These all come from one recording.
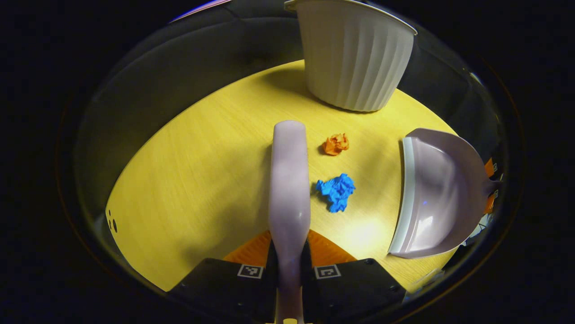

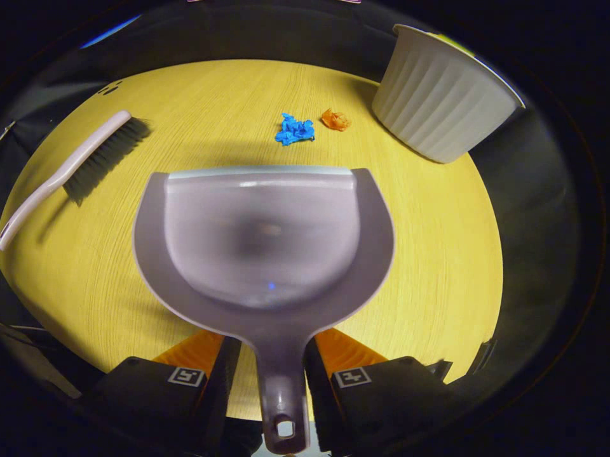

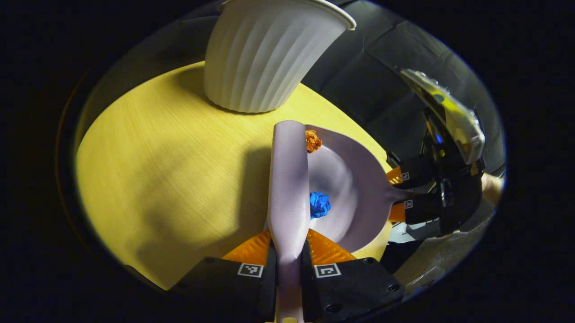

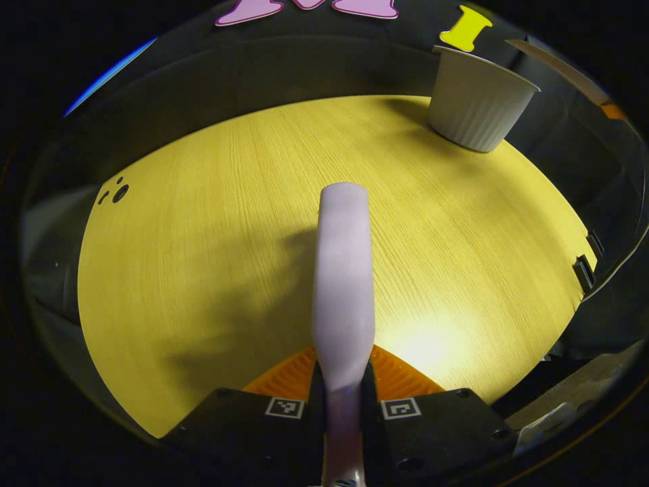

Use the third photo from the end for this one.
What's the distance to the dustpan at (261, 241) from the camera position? 16.2cm
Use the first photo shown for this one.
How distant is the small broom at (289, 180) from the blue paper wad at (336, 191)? 6.7cm
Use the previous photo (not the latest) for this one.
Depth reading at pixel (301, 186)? 12.0cm
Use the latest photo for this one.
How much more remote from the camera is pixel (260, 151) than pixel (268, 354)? 11.7cm
